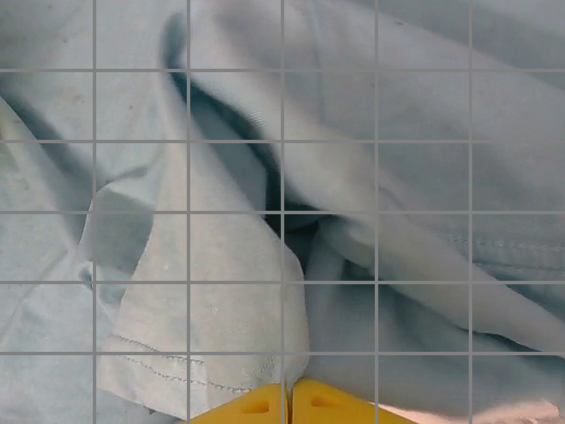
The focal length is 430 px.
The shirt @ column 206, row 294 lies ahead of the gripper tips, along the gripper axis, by three centimetres.
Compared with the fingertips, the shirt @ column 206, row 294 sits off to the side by two centimetres left.
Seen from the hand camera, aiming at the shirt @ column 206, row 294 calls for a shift up.
